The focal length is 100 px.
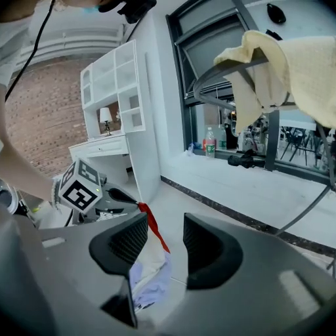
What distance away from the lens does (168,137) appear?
1074 mm

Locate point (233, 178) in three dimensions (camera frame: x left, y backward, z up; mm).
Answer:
(-493, -669, -80)

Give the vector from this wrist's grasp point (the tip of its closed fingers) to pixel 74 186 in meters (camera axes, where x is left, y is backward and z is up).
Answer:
(0.149, -0.022, 0.015)

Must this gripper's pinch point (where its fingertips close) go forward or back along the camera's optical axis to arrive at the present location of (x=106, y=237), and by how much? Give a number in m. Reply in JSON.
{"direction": "back", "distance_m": 0.056}

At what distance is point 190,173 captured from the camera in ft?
3.185

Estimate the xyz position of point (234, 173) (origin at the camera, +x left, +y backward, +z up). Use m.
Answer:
(-0.519, -0.696, -0.047)

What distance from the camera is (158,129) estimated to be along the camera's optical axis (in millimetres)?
1149

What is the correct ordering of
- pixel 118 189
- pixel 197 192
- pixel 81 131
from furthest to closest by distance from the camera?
1. pixel 81 131
2. pixel 197 192
3. pixel 118 189

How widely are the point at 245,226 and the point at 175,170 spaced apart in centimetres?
86.9

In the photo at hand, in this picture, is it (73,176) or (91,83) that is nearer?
(73,176)

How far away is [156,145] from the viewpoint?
1.275 metres

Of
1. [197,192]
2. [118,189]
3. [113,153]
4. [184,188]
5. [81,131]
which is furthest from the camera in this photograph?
[81,131]

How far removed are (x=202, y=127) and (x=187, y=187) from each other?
798 millimetres

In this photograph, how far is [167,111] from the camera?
976mm

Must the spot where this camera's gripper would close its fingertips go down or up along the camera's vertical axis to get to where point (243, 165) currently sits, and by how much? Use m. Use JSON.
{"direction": "up", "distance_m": 0.067}

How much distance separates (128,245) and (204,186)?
90.7 centimetres

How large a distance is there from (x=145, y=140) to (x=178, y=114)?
1.661 ft

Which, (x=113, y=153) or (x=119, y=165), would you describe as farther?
(x=119, y=165)

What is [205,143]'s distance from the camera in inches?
41.26

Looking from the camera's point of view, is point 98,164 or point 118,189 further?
point 98,164

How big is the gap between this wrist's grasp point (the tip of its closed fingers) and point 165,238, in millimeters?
739

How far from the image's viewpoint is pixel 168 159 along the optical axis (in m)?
1.184

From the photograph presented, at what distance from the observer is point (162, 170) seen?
1384 millimetres

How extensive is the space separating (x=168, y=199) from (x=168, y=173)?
0.347 m

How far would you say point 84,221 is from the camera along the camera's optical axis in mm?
184

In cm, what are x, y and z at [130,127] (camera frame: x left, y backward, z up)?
(47.5, -116.9, 51.7)

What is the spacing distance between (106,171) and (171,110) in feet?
3.683
